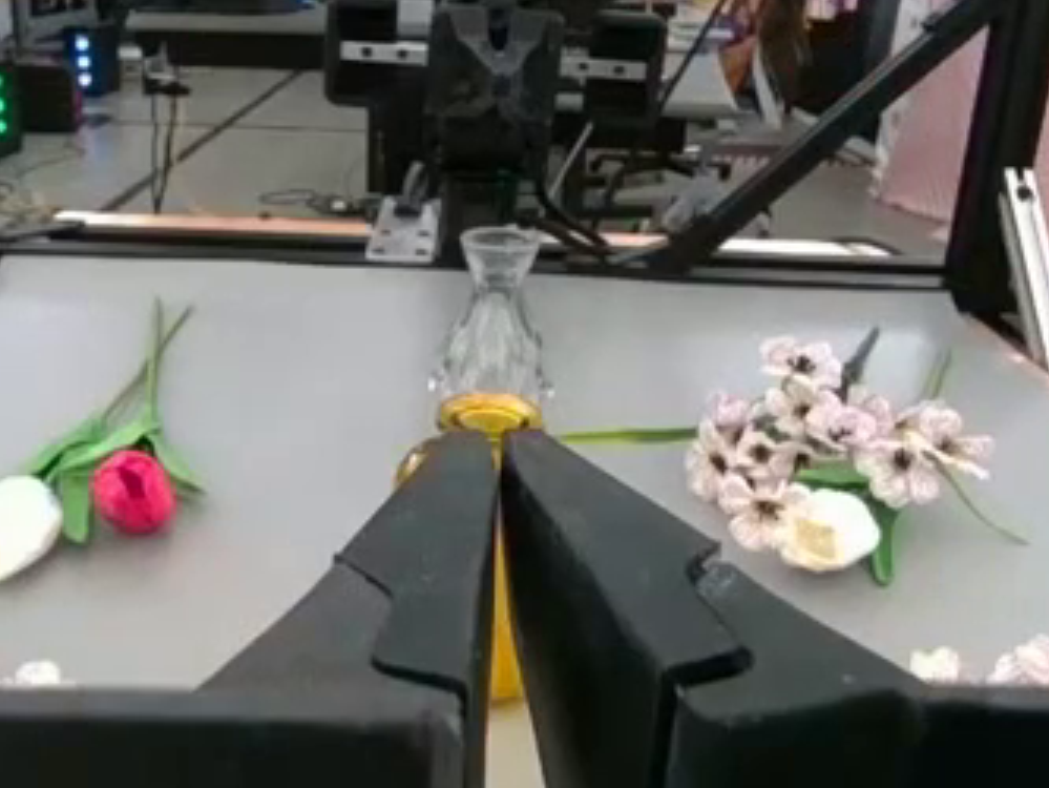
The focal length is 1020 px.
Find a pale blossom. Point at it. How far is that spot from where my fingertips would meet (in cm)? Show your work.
Where the fingertips would meet: at (493, 494), depth ≈ 11.0 cm
Pale blossom: at (826, 524), depth ≈ 40.2 cm
Ahead = object depth − fingertip depth = 40.2 − 11.0 = 29.2 cm
Right of the fingertips ≈ 15.9 cm
Down from the fingertips ≈ 6.4 cm
Distance = √(ahead² + right² + down²) = √(29.2² + 15.9² + 6.4²) = 33.9 cm
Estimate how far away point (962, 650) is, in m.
0.374
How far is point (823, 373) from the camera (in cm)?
46.6
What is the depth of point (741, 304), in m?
0.722
